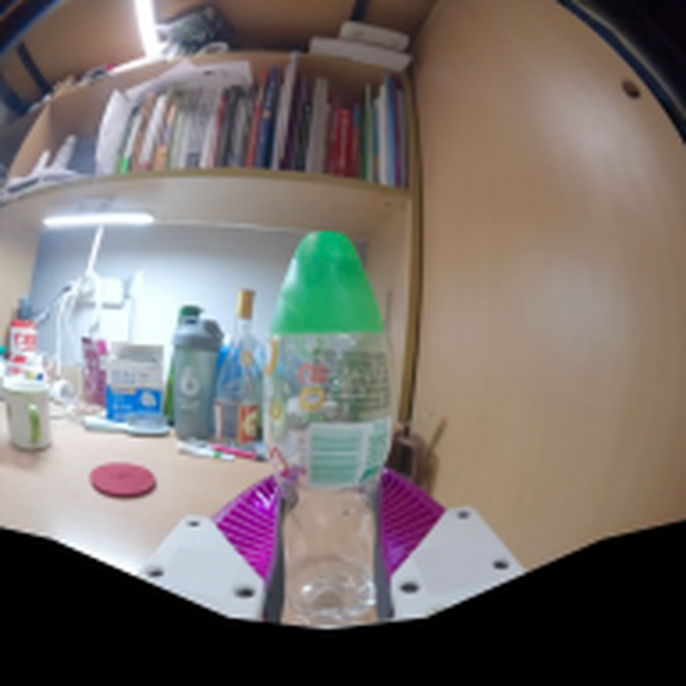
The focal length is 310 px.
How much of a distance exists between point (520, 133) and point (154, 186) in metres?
0.559

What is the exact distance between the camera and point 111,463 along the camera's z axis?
0.995 ft

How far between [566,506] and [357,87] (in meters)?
0.818

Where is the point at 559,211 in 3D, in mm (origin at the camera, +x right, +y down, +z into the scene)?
(196, -117, 207)

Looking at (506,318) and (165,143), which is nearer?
(506,318)

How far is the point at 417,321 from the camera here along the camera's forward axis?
49.6 cm

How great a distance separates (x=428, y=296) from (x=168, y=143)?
1.809ft

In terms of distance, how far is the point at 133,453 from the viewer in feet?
1.218

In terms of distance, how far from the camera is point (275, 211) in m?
0.574

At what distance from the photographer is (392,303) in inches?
21.90

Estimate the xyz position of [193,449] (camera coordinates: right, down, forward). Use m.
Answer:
(-0.238, 0.172, 0.439)

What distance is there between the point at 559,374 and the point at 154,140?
0.699m

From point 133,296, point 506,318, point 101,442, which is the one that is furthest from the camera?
point 133,296

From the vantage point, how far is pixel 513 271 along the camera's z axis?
0.921 ft

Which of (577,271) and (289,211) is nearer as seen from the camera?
(577,271)

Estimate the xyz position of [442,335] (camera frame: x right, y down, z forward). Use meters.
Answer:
(0.140, -0.010, 0.422)

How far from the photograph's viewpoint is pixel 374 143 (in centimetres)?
50.4

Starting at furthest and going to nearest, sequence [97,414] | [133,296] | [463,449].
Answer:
[133,296] → [97,414] → [463,449]

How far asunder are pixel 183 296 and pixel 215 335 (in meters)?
0.341

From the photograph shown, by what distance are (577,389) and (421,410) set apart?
0.286 m

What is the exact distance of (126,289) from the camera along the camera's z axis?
0.707m

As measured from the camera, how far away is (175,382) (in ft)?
1.585

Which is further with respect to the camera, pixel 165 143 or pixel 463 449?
pixel 165 143
